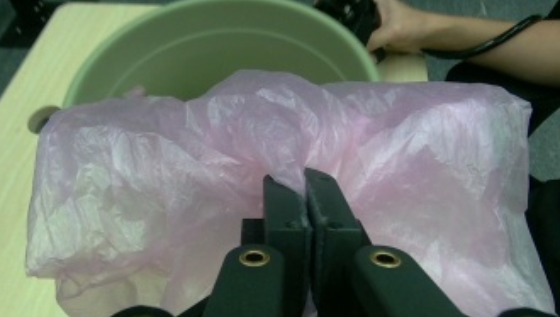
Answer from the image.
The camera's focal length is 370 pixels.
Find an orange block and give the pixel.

I can't find the orange block in this picture.

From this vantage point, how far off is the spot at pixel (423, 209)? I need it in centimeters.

13.5 centimetres.

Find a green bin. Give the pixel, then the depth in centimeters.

(226, 41), 32.7 centimetres

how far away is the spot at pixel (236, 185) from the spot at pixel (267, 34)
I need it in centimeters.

22.7 centimetres.

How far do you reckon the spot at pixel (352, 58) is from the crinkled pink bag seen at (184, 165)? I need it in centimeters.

19.8 centimetres.

